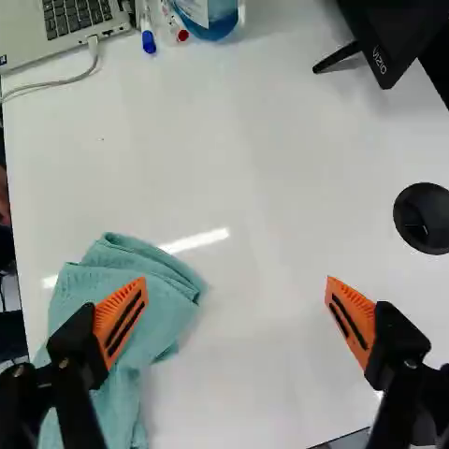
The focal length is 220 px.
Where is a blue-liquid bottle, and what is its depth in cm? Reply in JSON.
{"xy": [222, 11], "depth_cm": 28.7}
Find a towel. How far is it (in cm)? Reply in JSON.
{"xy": [116, 259], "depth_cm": 24.6}
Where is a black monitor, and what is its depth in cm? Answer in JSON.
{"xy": [393, 30], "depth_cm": 22.1}
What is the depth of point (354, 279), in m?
0.254
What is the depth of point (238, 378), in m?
0.237
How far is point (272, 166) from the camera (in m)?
0.284
